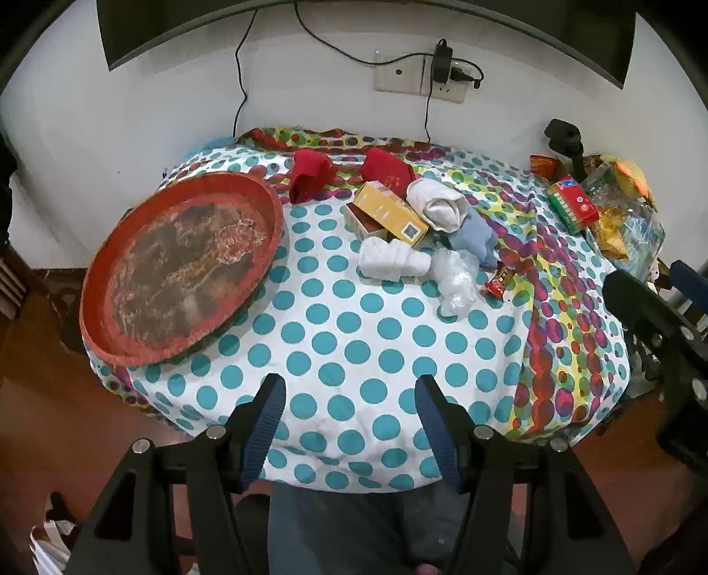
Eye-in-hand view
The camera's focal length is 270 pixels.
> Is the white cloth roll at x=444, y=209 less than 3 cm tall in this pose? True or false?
false
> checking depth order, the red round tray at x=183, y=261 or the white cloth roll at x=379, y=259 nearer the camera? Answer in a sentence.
The white cloth roll is nearer.
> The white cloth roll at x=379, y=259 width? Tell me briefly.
The white cloth roll at x=379, y=259: about 4.4 cm.
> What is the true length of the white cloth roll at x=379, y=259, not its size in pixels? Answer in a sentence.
I make the white cloth roll at x=379, y=259 about 7.5 cm.
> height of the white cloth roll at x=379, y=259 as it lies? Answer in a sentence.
It's 3.8 cm tall.
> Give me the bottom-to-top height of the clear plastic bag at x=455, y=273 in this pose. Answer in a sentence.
Its top is 3.9 cm up.
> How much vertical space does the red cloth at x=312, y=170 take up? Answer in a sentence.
Its top is 5.4 cm up.
